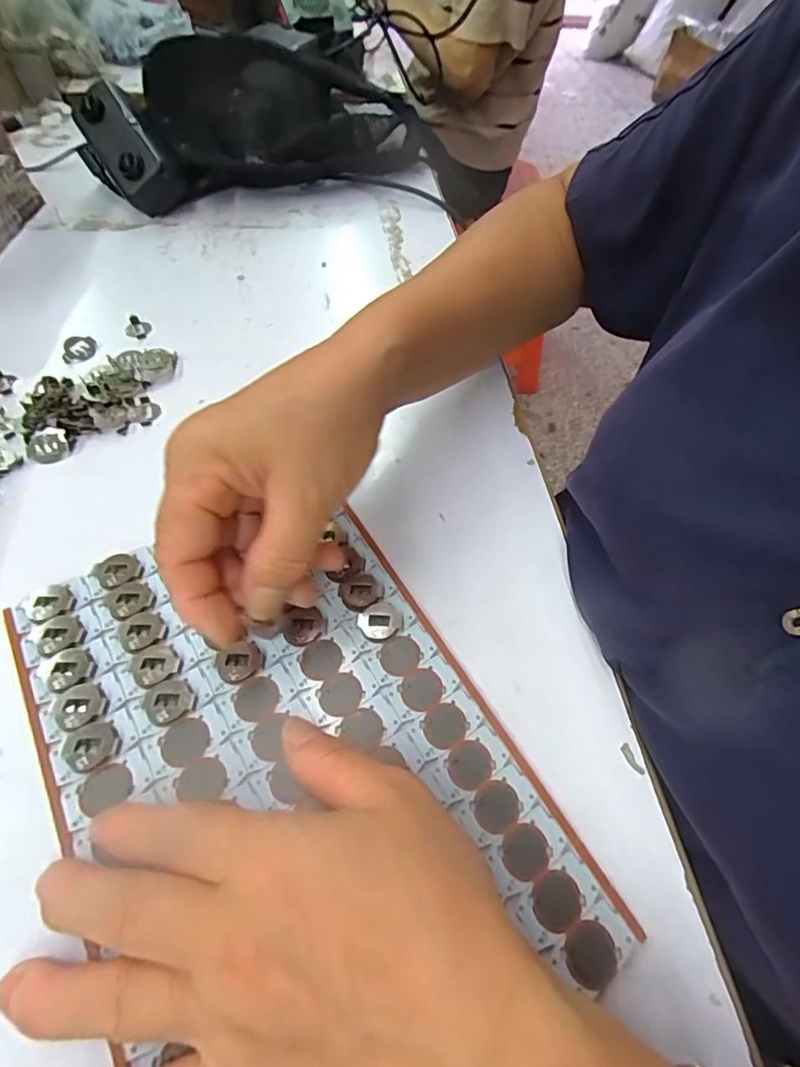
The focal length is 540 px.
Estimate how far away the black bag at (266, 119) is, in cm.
49.5
